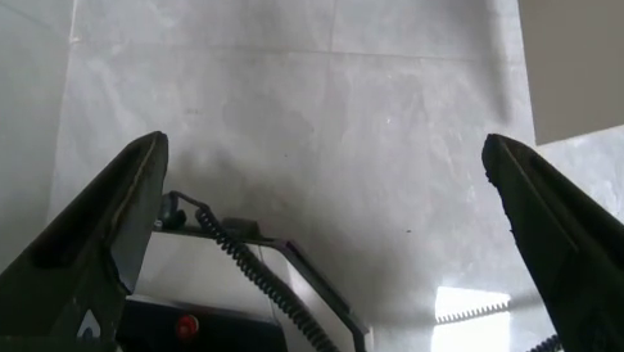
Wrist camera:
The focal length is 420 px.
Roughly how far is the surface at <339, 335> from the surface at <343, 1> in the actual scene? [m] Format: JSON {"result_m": 0.57}
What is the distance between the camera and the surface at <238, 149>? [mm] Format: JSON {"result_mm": 796}
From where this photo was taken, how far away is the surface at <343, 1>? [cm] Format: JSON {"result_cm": 77}
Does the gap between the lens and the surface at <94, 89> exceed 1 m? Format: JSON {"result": false}
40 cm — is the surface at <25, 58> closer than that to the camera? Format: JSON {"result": false}
